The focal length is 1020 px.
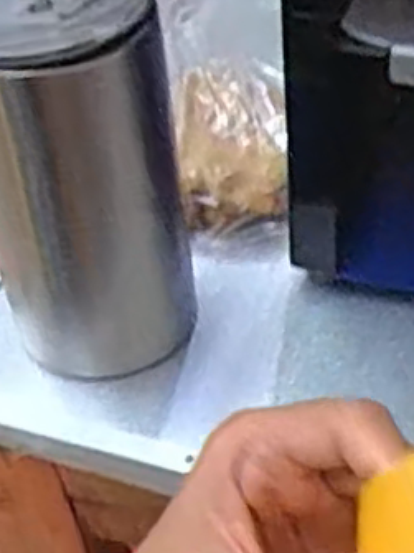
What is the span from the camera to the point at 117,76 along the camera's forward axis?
38.2 cm

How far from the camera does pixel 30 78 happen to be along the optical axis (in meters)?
0.375

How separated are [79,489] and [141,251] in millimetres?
123

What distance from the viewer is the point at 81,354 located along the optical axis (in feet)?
1.576

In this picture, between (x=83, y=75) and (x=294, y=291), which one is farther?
(x=294, y=291)

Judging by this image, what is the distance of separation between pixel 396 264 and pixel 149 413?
0.479 feet

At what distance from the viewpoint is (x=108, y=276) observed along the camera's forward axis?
1.514 ft

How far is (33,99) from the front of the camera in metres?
0.386

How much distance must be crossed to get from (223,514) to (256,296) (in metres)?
0.272

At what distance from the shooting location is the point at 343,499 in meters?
0.253

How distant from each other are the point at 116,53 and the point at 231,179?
0.172 metres

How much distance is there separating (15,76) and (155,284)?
0.418ft

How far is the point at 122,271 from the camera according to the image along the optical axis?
1.514ft

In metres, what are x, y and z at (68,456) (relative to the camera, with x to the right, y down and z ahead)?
(-0.063, 0.082, 0.465)

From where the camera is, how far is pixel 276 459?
0.245 m

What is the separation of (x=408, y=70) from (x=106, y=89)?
0.121 meters

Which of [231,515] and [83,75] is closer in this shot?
[231,515]

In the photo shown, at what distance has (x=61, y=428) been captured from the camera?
18.17 inches

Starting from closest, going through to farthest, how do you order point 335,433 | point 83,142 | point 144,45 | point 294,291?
1. point 335,433
2. point 144,45
3. point 83,142
4. point 294,291

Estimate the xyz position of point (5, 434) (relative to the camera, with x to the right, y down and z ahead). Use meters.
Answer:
(-0.092, 0.073, 0.474)

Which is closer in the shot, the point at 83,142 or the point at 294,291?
the point at 83,142

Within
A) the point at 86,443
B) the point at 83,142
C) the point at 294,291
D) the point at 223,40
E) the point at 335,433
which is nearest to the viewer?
the point at 335,433

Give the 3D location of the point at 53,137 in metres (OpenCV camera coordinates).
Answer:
(-0.058, -0.053, 0.405)
